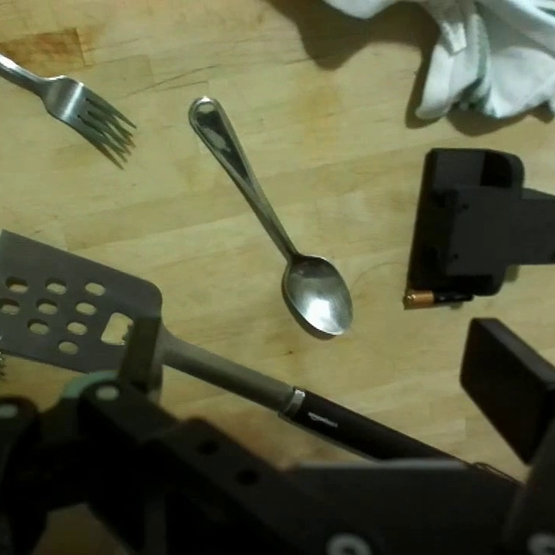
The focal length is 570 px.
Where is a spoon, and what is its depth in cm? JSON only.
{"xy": [277, 233], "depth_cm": 40.1}
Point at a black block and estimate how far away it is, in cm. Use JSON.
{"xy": [486, 223], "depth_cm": 37.3}
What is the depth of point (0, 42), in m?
0.353
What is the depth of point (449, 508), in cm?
8.7
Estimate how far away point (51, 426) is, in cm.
11.2
